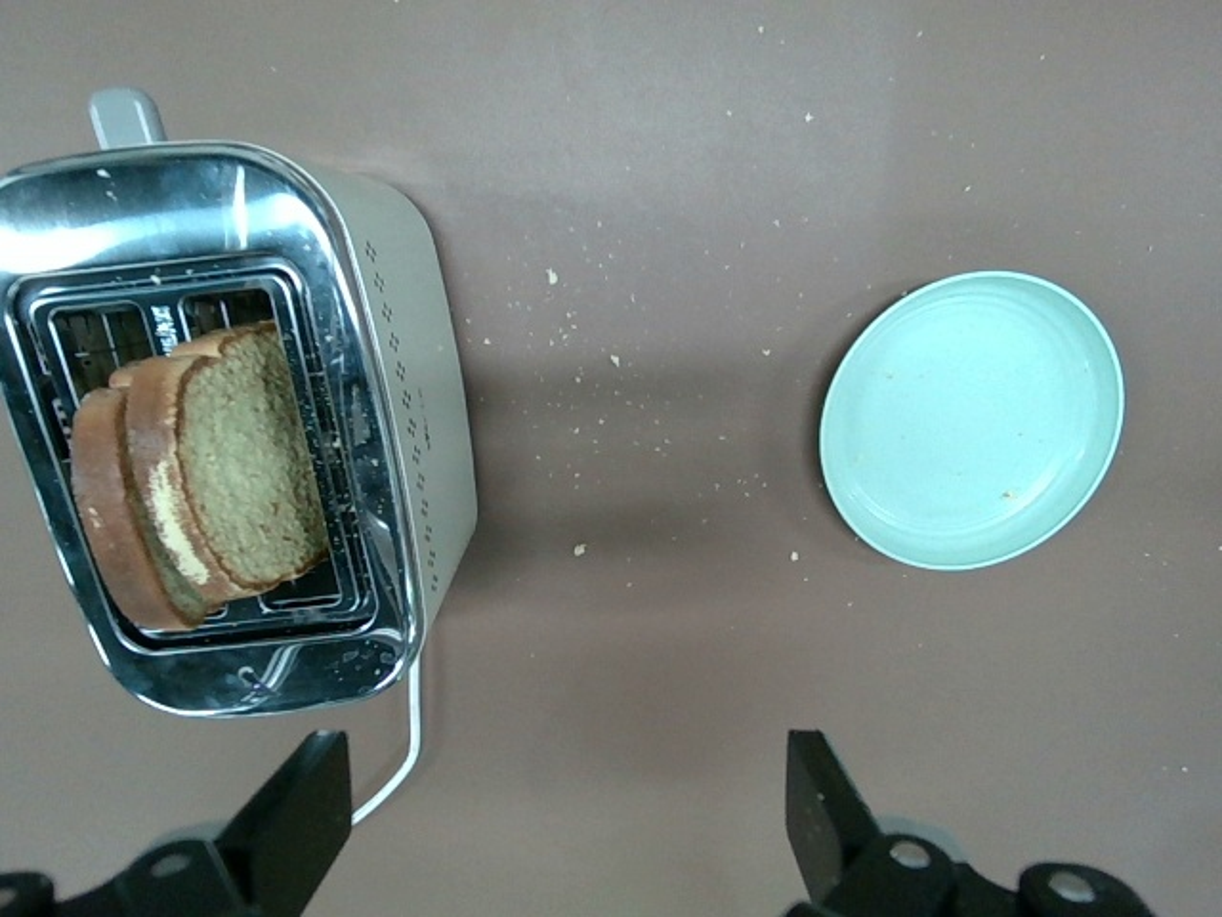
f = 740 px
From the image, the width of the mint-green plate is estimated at 8 inches.
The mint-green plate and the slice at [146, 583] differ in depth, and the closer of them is the slice.
